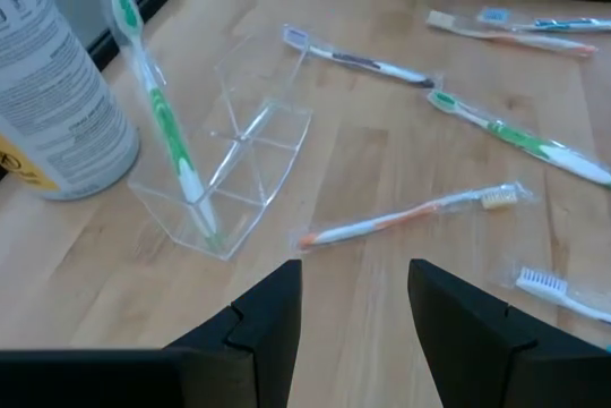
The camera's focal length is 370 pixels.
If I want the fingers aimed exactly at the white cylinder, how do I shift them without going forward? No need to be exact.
Left by 20 cm, up by 4 cm.
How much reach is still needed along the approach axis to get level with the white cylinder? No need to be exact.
Approx. 16 cm.
